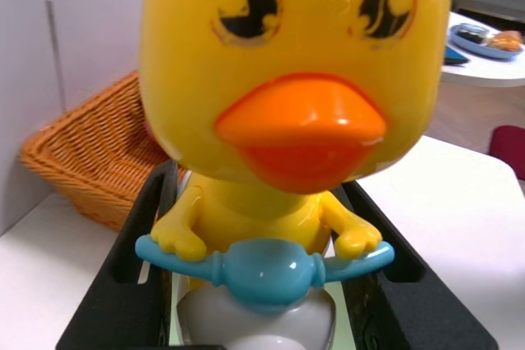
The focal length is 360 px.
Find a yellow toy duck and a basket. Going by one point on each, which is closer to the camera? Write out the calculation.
Yellow toy duck: pixel (290, 64), depth ≈ 6.4 cm
Basket: pixel (92, 152), depth ≈ 43.0 cm
Comparison: 6.4 < 43.0
Closer: yellow toy duck
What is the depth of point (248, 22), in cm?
6.2
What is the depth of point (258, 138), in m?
0.066
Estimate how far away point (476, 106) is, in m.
2.148
